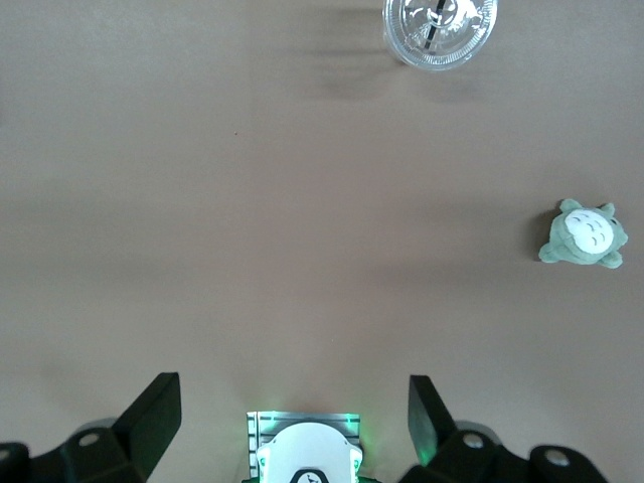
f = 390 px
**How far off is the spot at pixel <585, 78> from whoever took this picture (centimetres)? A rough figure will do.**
Maybe 49 cm.

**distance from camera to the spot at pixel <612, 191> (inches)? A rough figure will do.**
21 in or so.

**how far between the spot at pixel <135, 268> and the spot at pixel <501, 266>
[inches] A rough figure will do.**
I'd say 22 in.

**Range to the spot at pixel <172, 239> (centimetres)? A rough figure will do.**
56 cm or so.

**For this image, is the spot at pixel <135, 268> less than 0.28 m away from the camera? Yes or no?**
no

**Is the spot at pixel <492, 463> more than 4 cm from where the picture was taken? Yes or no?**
yes

